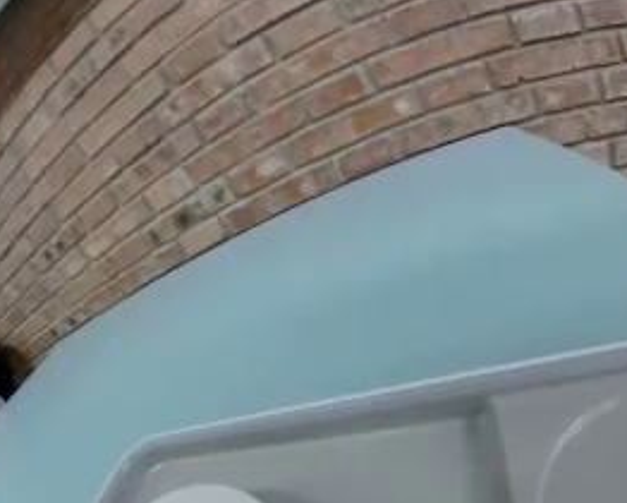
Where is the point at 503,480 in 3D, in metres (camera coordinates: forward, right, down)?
(0.098, 0.067, 0.070)

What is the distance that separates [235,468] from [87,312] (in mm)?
935

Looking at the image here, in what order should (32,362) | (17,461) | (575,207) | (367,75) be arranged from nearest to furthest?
(575,207) < (17,461) < (367,75) < (32,362)

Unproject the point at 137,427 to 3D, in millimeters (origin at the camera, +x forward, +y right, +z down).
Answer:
(262, -153, 142)

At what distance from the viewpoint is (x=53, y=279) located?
33.89 inches

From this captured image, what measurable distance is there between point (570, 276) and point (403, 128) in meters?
0.495

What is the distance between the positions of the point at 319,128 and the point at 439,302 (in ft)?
1.639

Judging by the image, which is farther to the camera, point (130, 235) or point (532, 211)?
point (130, 235)

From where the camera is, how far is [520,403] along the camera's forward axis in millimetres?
121

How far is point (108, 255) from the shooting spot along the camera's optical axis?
0.815 m

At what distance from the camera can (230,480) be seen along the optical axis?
0.152 m

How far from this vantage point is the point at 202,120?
68.6cm

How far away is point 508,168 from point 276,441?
40.4 centimetres

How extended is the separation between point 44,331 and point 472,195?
1.167 metres

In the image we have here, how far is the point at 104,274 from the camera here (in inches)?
32.96

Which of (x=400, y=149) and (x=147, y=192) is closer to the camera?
(x=400, y=149)

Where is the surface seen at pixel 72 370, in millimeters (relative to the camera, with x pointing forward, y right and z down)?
(552, -437, 184)

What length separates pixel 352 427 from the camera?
149 mm

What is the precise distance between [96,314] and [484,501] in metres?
1.031

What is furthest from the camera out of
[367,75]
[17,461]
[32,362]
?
[32,362]

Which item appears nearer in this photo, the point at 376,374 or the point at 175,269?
the point at 376,374

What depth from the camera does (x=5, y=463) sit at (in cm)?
34.9

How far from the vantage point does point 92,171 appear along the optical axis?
0.740m
